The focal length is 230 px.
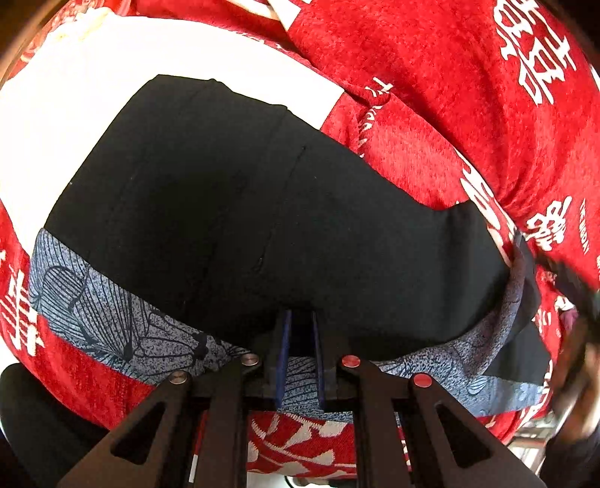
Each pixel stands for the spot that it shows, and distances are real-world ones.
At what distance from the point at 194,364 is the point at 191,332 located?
0.01 meters

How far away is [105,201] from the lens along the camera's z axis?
86mm

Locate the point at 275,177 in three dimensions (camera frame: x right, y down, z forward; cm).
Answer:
(-1.4, -4.4, 12.4)

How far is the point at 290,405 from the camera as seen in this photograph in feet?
0.33

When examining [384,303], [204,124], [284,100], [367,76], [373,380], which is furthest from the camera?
[367,76]

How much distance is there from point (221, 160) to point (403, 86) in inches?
13.95

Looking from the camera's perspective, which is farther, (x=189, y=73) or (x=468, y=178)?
(x=468, y=178)

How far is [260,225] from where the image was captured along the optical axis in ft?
0.38

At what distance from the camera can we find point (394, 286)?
148 millimetres

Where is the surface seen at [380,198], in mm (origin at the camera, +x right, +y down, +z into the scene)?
(60, -43, 164)

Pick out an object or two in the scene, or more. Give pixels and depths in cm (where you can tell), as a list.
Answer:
- white sheet (94, 94)
- red blanket (431, 75)
- pants (263, 225): 11.7 cm

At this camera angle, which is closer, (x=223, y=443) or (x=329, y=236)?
(x=223, y=443)

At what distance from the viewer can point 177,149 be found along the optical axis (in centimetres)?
10.2

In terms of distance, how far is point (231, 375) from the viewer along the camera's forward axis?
0.221ft

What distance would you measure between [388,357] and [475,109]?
412mm

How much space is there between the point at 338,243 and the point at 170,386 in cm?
11.5

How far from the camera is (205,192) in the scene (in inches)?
4.09

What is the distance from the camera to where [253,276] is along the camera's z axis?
4.32 inches
